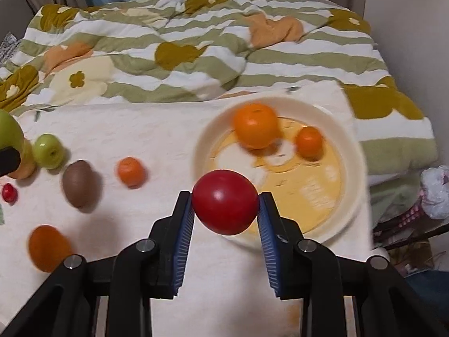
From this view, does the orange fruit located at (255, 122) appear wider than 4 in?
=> nope
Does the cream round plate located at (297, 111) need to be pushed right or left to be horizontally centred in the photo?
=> left
